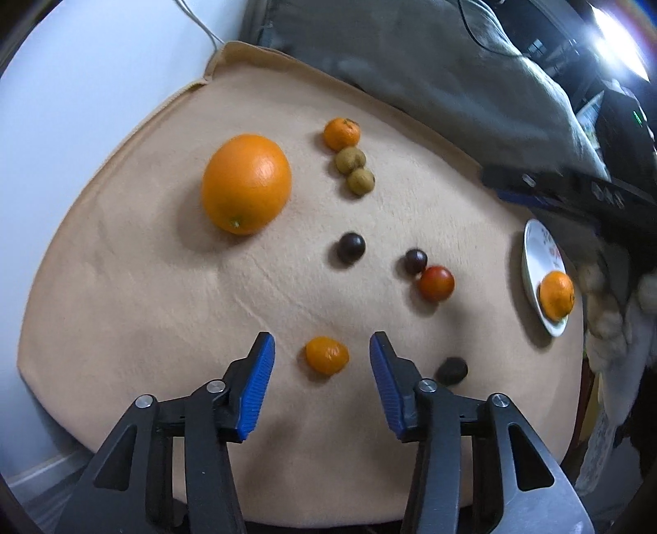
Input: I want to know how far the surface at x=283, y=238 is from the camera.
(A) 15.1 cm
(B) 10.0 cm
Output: A
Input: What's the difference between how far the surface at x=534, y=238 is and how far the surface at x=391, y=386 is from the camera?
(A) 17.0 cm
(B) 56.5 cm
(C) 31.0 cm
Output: A
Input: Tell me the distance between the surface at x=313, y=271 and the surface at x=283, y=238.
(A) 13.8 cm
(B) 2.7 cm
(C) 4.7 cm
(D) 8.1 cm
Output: B
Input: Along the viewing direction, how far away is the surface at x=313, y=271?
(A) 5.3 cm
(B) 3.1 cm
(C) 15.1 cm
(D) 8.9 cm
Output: C
